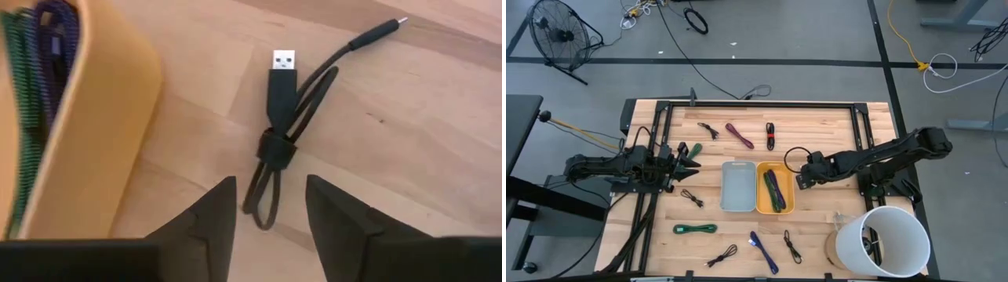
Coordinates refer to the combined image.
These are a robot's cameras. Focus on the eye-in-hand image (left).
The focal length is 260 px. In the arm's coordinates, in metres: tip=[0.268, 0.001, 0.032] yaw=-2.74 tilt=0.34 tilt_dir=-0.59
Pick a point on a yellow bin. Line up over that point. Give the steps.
Yellow bin: at (93, 118)
Spot straight below the gripper: (279, 172)
Error right in the image: about -0.071 m
Error up in the image: about 0.029 m
Image right, in the arm's axes = (cos(yaw), sin(yaw)) = (cos(-2.74), sin(-2.74)) = (-0.920, -0.391)
Image up, in the arm's axes = (-sin(yaw), cos(yaw)) = (0.391, -0.920)
Move = error right * image right + error up * image up = -0.071 * (-0.920, -0.391) + 0.029 * (0.391, -0.920) = (0.077, 0.001) m
Goal = tip + move = (0.268, 0.001) + (0.077, 0.001) = (0.345, 0.002) m
Length of the move = sqrt(0.077^2 + 0.001^2) = 0.077 m
Lined up before the move (within 0.02 m)? 0.077 >= 0.02, so no
